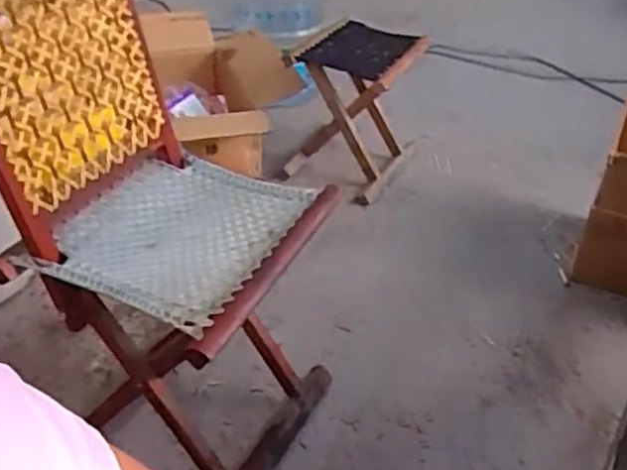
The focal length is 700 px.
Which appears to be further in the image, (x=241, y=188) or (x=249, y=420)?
(x=249, y=420)

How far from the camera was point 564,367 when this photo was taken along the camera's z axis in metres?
1.310

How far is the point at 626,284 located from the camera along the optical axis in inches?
56.75

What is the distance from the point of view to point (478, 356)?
1.320 m

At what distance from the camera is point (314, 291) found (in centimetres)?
143.4

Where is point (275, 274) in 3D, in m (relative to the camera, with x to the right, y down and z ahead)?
(-0.048, 0.050, 0.896)

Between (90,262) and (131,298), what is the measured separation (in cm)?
9.6

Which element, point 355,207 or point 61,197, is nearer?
point 61,197

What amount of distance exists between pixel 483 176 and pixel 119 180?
1.064m

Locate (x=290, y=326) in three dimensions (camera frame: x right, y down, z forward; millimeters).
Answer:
(-44, 177, 1352)

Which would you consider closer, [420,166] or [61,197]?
[61,197]

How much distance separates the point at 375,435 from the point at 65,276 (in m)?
0.580

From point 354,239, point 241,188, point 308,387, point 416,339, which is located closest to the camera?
point 241,188

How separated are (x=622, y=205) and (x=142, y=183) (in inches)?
36.13

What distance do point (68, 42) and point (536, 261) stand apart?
3.583 ft

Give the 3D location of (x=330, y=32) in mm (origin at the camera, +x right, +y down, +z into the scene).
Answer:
(46, -528, 1855)

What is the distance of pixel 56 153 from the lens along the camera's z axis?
0.895 meters

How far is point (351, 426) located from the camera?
1.187m

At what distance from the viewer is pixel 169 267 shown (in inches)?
36.05

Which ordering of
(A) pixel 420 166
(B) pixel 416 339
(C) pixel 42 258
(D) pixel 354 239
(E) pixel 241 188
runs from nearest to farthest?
(C) pixel 42 258 < (E) pixel 241 188 < (B) pixel 416 339 < (D) pixel 354 239 < (A) pixel 420 166

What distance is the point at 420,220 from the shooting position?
1.677 metres

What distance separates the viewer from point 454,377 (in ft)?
4.173

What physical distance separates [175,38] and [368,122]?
2.057 feet
